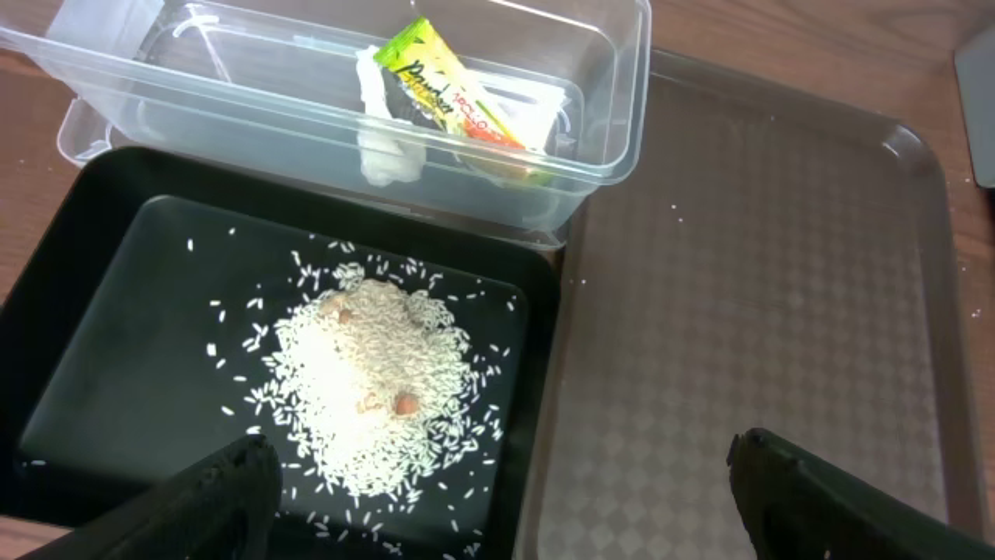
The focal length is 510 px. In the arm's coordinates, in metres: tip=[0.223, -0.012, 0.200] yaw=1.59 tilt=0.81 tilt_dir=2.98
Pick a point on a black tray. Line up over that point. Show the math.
Black tray: at (115, 391)
Where the gripper would land: (432, 459)
Offset right in the image ≈ -0.173 m
Offset up in the image ≈ 0.033 m
Image right, in the arm's axes = (cos(yaw), sin(yaw)) = (cos(1.59), sin(1.59)) = (-0.019, 1.000)
Image up, in the arm's axes = (-sin(yaw), cos(yaw)) = (-1.000, -0.019)
Move = offset right × image right + offset up × image up = -0.173 × (-0.019, 1.000) + 0.033 × (-1.000, -0.019) = (-0.030, -0.174) m
Goal = tip + move = (0.223, -0.012) + (-0.030, -0.174) = (0.193, -0.186) m
Distance to move = √((-0.030)² + (-0.174)²) = 0.177 m
Already lined up (within 0.02 m)? 0.177 ≥ 0.02, so no
